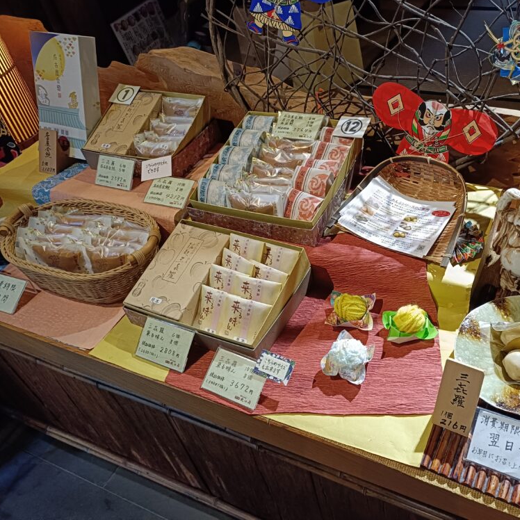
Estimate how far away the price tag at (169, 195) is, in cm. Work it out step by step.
Edges: (149, 188), (189, 195)
Real size: about 8.4 cm
Apparent size = sqrt((189 - 149)^2 + (195 - 188)^2) = 41 px
Focal length: about 510 px
Distance from the camera = focal length * real size / apparent size = 510 * 8.4 / 41 = 104.5 cm
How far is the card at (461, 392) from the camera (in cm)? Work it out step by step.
Edges: (466, 364), (450, 430)
Real size: about 9.4 cm
Apparent size = sqrt((466 - 450)^2 + (430 - 364)^2) = 68 px
Distance from the camera = focal length * real size / apparent size = 510 * 9.4 / 68 = 70.5 cm
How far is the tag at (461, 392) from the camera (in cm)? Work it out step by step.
Edges: (466, 364), (449, 430)
Real size: about 9.4 cm
Apparent size = sqrt((466 - 449)^2 + (430 - 364)^2) = 68 px
Distance from the camera = focal length * real size / apparent size = 510 * 9.4 / 68 = 70.5 cm
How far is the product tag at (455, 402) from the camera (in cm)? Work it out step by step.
Edges: (466, 364), (450, 431)
Real size: about 9.5 cm
Apparent size = sqrt((466 - 450)^2 + (431 - 364)^2) = 69 px
Distance from the camera = focal length * real size / apparent size = 510 * 9.5 / 69 = 70.2 cm
